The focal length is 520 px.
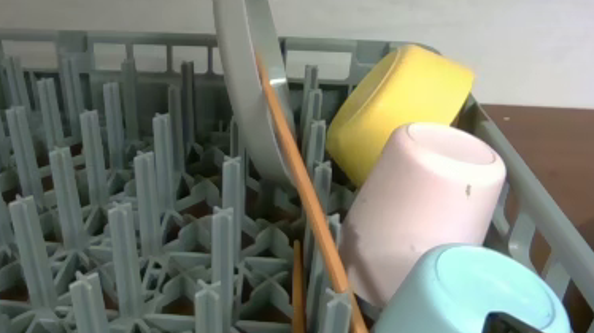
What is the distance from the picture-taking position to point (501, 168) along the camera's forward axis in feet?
0.849

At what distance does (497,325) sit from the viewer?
0.095m

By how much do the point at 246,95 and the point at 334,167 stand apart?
14.6 centimetres

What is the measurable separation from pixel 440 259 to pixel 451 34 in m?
0.439

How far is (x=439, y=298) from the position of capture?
198 mm

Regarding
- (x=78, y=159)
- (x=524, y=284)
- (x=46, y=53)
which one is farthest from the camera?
(x=46, y=53)

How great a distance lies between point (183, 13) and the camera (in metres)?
0.578

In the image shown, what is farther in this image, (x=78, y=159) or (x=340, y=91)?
(x=340, y=91)

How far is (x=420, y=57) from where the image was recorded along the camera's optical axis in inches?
14.07

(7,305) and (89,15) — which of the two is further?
(89,15)

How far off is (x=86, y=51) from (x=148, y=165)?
233mm

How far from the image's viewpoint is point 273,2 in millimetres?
574

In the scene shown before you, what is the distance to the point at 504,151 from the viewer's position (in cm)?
31.8

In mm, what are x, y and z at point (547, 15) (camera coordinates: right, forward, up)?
(266, 588, 164)

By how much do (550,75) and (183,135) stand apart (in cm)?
42.8

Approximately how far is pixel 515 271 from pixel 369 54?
308 mm

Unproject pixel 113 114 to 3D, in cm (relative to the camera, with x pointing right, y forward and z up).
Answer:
(-14.9, 40.2, 4.2)

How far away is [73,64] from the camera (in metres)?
0.473

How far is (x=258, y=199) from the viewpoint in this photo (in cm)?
39.7

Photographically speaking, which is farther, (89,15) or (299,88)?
(89,15)

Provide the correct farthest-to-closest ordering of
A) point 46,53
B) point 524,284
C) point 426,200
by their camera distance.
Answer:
point 46,53 > point 426,200 > point 524,284

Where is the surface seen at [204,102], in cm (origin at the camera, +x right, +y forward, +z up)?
(-9.0, 48.5, 6.1)

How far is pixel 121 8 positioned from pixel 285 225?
357 mm
